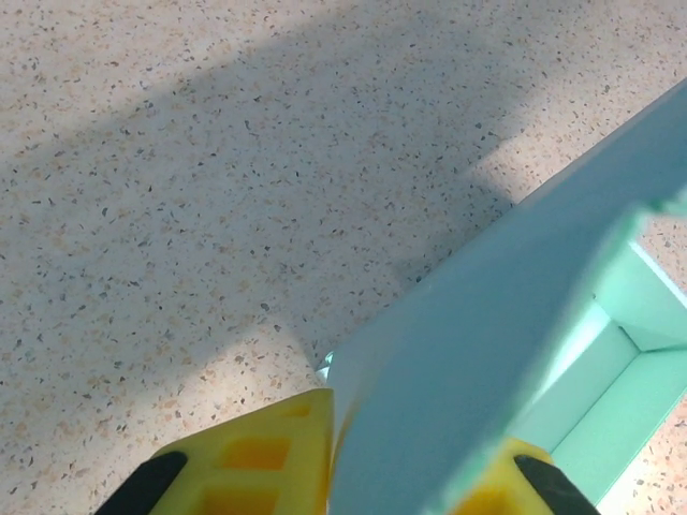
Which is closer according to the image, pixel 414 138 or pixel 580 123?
pixel 414 138

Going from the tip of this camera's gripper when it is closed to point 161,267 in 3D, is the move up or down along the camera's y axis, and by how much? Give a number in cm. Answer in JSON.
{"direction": "up", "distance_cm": 2.9}

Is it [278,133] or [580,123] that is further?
[580,123]

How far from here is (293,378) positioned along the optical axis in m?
0.19

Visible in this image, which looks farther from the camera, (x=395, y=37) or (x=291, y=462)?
(x=395, y=37)

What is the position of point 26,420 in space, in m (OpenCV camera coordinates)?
(-0.130, 0.067, 0.170)

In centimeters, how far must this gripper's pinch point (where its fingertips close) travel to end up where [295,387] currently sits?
10.4

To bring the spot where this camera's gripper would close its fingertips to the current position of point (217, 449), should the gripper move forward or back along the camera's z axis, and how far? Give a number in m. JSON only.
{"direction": "back", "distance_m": 0.029}

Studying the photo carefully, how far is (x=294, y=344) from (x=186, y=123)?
13.3 cm

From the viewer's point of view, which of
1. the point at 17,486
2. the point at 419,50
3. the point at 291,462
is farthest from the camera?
the point at 419,50

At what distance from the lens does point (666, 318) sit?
19.9 cm

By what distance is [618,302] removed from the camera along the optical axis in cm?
21.3

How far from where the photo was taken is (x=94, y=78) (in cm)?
22.6

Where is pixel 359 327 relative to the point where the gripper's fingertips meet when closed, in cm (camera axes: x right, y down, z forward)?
(0.6, 0.0, 11.1)

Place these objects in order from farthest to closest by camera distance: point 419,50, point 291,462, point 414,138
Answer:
point 419,50
point 414,138
point 291,462

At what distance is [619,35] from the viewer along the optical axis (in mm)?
307

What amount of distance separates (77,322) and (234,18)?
0.644ft

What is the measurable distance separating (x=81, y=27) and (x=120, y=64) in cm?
3.4

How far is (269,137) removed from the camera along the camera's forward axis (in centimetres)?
23.2

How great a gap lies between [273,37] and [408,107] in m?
0.09

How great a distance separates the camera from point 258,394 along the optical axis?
0.19 m

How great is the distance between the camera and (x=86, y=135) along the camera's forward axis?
0.704ft

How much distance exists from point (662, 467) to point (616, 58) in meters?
0.27

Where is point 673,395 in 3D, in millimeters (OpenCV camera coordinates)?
(149, 63, 187)

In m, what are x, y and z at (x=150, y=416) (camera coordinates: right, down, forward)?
(-0.083, 0.069, 0.178)

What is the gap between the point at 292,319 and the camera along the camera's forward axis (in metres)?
0.20

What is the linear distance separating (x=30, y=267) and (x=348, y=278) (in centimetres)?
14.8
